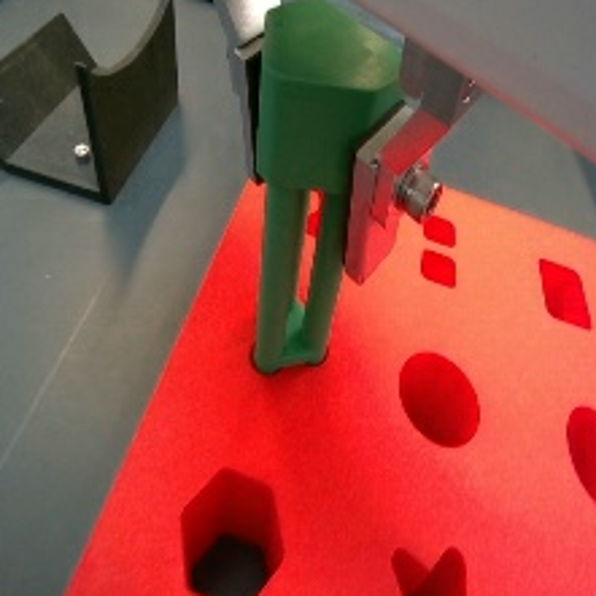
**80 mm: is the surface at (206, 484) farther than that from the camera?
(A) Yes
(B) No**
(A)

**I want to know how far the surface at (289, 411) is from the camera.
(A) 1254 mm
(B) 637 mm
(C) 324 mm
(D) 165 mm**
(D)

**please estimate depth for the surface at (497, 141)
(A) 285 mm
(B) 403 mm
(C) 201 mm**
(B)

**distance camera the surface at (55, 71)
(A) 2709 mm
(B) 1344 mm
(C) 331 mm
(D) 667 mm**
(C)

**distance camera the surface at (322, 511)
(A) 252 mm
(B) 147 mm**
(B)

**Tell me if the surface at (36, 306) is beyond 600 mm from the camera.
(A) No
(B) Yes**
(A)

**Please estimate how far the surface at (36, 306) lies from the surface at (55, 71).
(A) 173 mm
(B) 108 mm**
(A)

